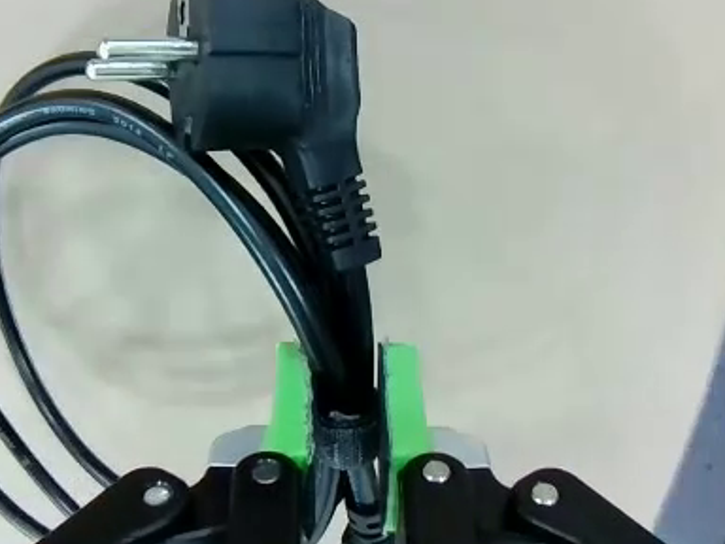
Q1. Give the depth of the hard black plug at (267, 57) relative to the camera. In inches, please. Number only.
A1. 5.0

Q2. how about the spot at pixel (84, 152), is it farther than 10 in from the camera
A2. no

Q3. Guess how far the spot at pixel (350, 444) is from the lens. In inches, please. Number only.
A3. 6.2

Q4. Guess how far the spot at pixel (550, 97) is from the lens. In inches, please. Number only.
A4. 8.2

Q5. How far into the scene is the spot at pixel (306, 416), counting from the camera in inches? Number only.
A5. 5.4

Q6. Give me the range from the camera to the spot at pixel (178, 459). In inches, please. Number only.
A6. 10.3

Q7. i need the depth for the spot at pixel (588, 65)
In inches, please. Number only.
A7. 8.0

